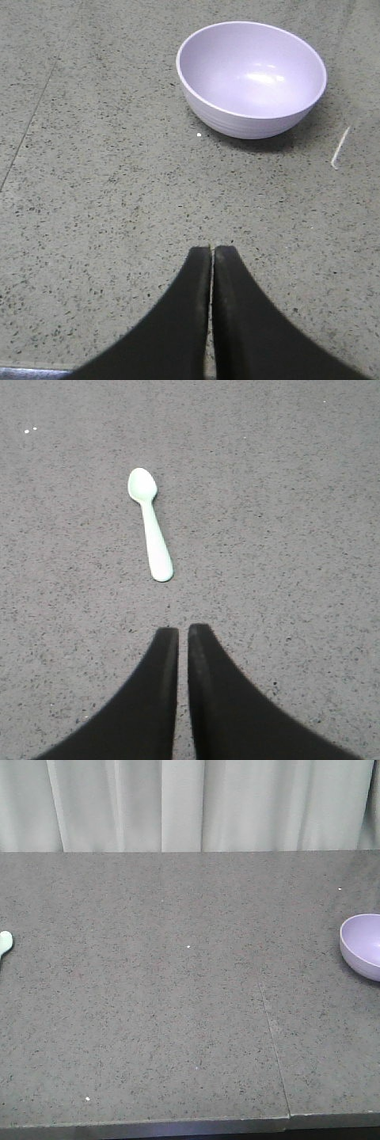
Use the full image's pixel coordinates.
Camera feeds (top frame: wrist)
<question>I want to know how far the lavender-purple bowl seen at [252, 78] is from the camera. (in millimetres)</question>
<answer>approximately 399 mm</answer>
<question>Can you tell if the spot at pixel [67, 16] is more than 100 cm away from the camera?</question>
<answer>no</answer>
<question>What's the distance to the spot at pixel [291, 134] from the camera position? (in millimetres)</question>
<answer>approximately 378 mm</answer>
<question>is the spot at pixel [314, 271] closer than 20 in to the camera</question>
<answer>yes</answer>
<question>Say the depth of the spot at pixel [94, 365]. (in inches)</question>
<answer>approximately 2.5 in</answer>
